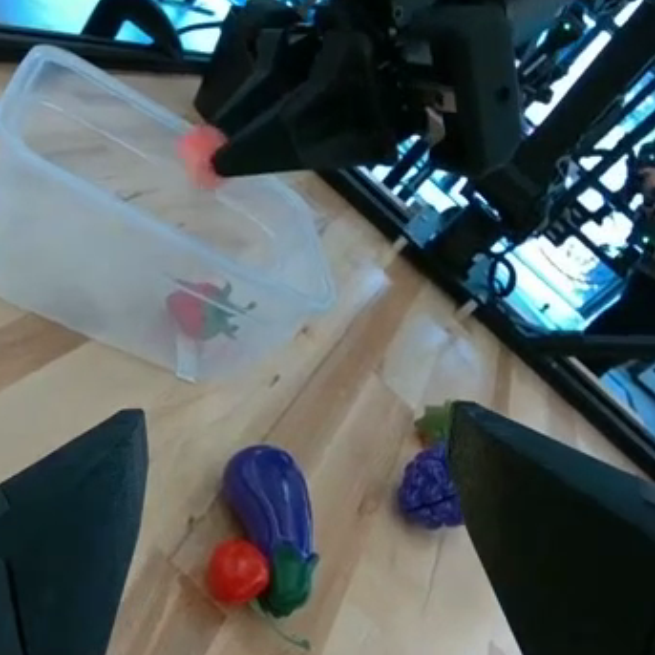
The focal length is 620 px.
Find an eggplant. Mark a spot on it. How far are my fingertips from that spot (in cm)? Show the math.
Where the fingertips would meet: pixel (294, 433), depth ≈ 11.0 cm
Eggplant: pixel (262, 478), depth ≈ 28.1 cm
Forward = object depth - fingertip depth = 28.1 - 11.0 = 17.1 cm
Right of the fingertips ≈ 0.1 cm
Down from the fingertips ≈ 5.0 cm
Distance = √(forward² + right² + down²) = √(17.1² + 0.1² + 5.0²) = 17.8 cm
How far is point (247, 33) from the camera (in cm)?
60.0
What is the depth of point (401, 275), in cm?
67.7
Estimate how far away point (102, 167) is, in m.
0.367
